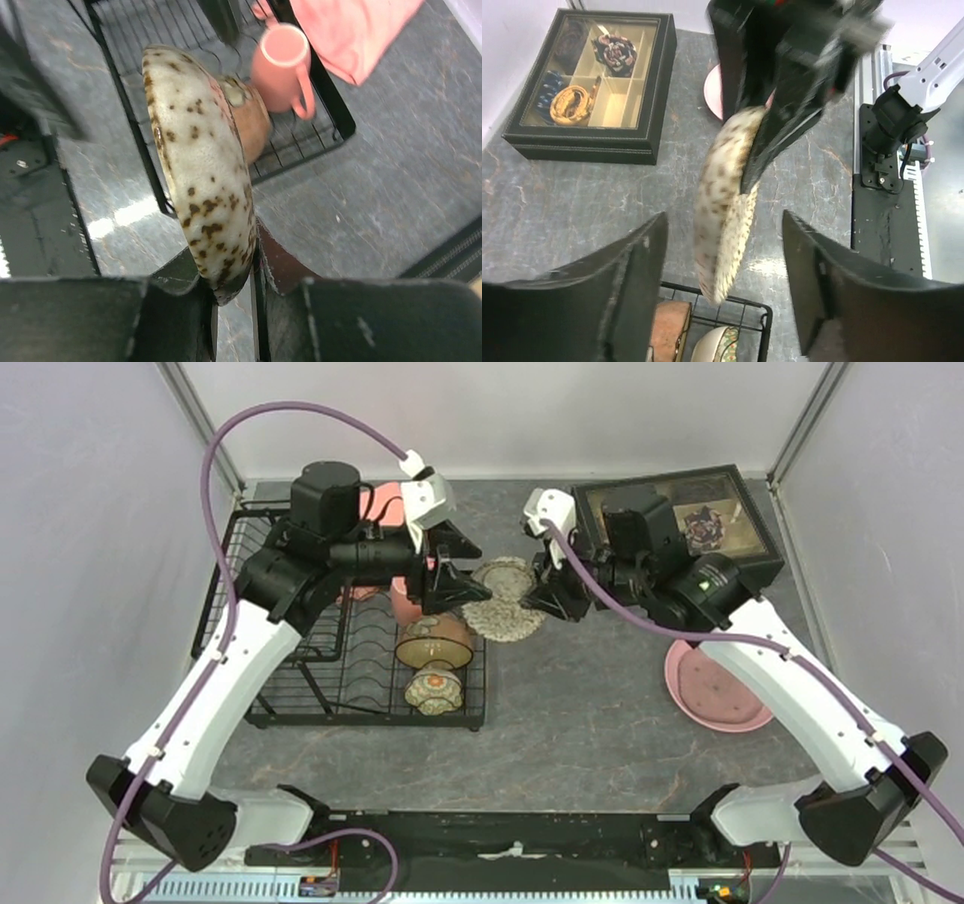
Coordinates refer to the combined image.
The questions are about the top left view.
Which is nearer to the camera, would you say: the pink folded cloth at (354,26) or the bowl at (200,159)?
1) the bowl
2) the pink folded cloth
1
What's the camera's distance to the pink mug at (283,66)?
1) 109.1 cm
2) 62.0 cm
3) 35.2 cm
3
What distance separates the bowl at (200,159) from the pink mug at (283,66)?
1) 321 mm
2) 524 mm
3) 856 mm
1
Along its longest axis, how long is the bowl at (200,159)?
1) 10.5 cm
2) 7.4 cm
2
